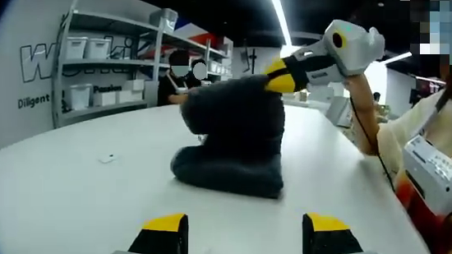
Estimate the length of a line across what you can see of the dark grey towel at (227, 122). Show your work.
True size ≈ 16.7 cm
Edge pixels: (226, 191), (229, 79)
Size in pixels = sqrt((229 - 226)^2 + (191 - 79)^2) = 112 px
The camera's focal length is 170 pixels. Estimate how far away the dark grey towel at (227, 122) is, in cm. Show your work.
Depth = focal length * true size / size in pixels = 170 * 16.7 / 112 = 25.3 cm
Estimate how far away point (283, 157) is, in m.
0.398
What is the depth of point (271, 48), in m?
5.846
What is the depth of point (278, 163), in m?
0.277
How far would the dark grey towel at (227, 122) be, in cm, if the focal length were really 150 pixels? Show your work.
Depth = focal length * true size / size in pixels = 150 * 16.7 / 112 = 22.4 cm
